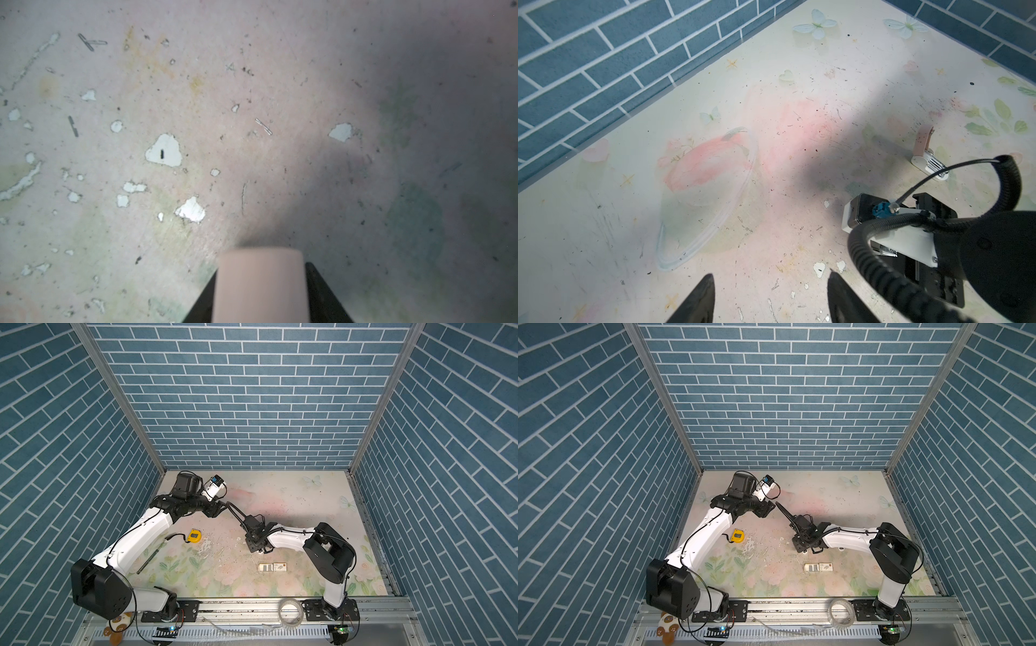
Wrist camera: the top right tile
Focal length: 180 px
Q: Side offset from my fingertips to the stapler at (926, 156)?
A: Right by 28 cm.
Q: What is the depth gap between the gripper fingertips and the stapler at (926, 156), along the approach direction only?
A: About 24 cm.
